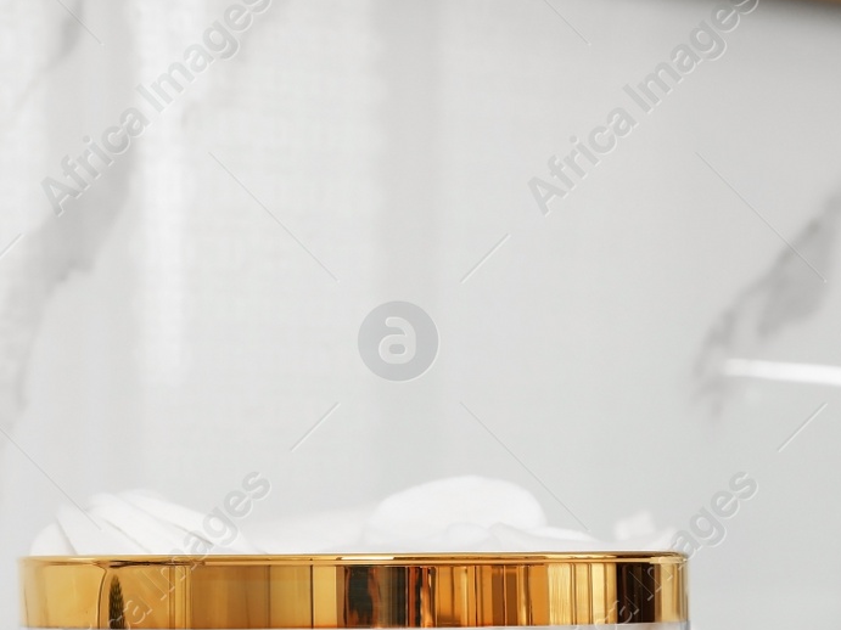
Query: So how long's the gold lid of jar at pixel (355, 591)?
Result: 6.8 inches
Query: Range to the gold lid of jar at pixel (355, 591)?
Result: 31.0 inches
